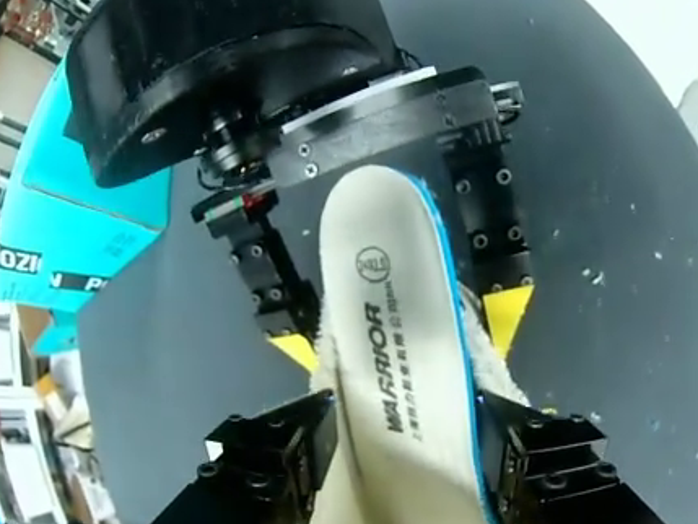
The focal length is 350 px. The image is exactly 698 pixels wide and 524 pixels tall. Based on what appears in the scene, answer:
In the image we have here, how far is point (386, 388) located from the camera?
0.368 feet

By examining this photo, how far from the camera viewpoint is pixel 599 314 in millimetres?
131

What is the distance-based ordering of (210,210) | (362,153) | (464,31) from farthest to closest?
(464,31) → (210,210) → (362,153)

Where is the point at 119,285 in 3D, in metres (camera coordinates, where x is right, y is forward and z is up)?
(-0.249, 0.309, -0.022)

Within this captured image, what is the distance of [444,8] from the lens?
0.205m

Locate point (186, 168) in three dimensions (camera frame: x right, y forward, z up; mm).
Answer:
(-154, 287, 86)

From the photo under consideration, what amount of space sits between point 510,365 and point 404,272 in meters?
0.082

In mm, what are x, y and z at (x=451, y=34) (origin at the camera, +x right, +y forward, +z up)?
(65, 197, 162)

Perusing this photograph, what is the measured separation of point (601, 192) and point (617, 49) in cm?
11.9

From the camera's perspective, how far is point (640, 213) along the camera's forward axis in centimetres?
12.8

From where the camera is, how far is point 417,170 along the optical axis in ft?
0.610

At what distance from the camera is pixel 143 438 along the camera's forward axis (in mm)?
260

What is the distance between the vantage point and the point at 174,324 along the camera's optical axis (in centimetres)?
25.4

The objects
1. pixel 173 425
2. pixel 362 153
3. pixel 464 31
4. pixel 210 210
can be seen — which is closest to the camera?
pixel 362 153

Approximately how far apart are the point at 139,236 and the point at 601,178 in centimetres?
35.1

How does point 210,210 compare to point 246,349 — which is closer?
point 210,210

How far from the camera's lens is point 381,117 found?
9.4 cm

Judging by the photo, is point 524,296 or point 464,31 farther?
point 464,31

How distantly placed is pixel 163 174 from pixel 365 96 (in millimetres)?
271

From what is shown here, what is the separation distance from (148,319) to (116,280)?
0.296 feet

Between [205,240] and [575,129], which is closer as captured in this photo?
[575,129]

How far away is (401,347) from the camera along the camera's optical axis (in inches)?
4.41

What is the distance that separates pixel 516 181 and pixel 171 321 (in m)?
0.269
